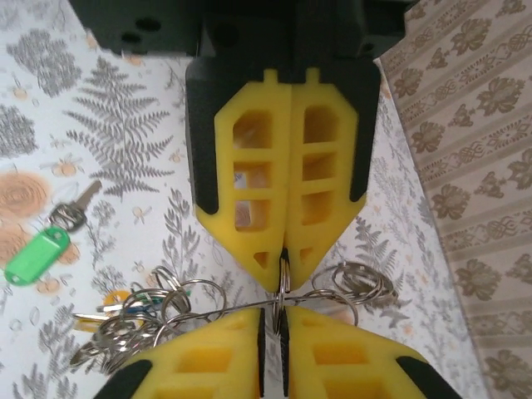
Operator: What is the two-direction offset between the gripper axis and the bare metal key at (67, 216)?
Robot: left by 165 millimeters and down by 53 millimeters
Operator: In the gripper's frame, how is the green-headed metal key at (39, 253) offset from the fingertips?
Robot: left by 173 millimeters, down by 68 millimeters and forward by 134 millimeters
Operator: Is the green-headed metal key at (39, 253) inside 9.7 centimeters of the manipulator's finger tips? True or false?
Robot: false
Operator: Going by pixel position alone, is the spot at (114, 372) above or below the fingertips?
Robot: below
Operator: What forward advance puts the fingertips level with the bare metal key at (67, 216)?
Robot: 166 millimeters
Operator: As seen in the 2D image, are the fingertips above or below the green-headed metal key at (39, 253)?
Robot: below
